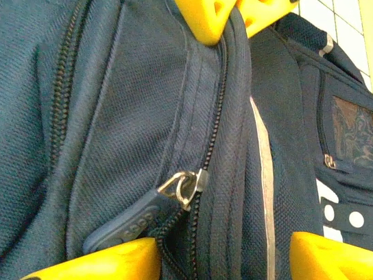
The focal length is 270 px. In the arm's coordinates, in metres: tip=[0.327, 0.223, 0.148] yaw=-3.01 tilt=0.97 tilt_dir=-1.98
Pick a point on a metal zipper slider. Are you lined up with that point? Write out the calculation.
Metal zipper slider: at (184, 187)
Spot straight below the gripper: (223, 248)
Offset right in the image ≈ -0.015 m
Offset up in the image ≈ 0.020 m
Image right, in the arm's axes = (cos(yaw), sin(yaw)) = (cos(-3.01), sin(-3.01)) = (-0.991, -0.131)
Image up, in the arm's axes = (-sin(yaw), cos(yaw)) = (0.131, -0.991)
Move = offset right · image right + offset up · image up = -0.015 · (-0.991, -0.131) + 0.020 · (0.131, -0.991) = (0.017, -0.018) m
Goal = tip + move = (0.327, 0.223) + (0.017, -0.018) = (0.344, 0.205) m
Distance to move = √(0.017² + (-0.018)²) = 0.025 m
Lined up (within 0.02 m)? 0.025 ≥ 0.02, so no
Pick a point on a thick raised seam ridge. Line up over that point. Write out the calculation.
Thick raised seam ridge: at (224, 270)
Spot straight below the gripper: (223, 248)
Offset right in the image ≈ -0.003 m
Offset up in the image ≈ -0.006 m
Image right, in the arm's axes = (cos(yaw), sin(yaw)) = (cos(-3.01), sin(-3.01)) = (-0.991, -0.131)
Image up, in the arm's axes = (-sin(yaw), cos(yaw)) = (0.131, -0.991)
Move = offset right · image right + offset up · image up = -0.003 · (-0.991, -0.131) + (-0.006) · (0.131, -0.991) = (0.002, 0.006) m
Goal = tip + move = (0.327, 0.223) + (0.002, 0.006) = (0.329, 0.229) m
Distance to move = √(0.002² + 0.006²) = 0.006 m
Already lined up (within 0.02 m)? 0.006 < 0.02, so yes
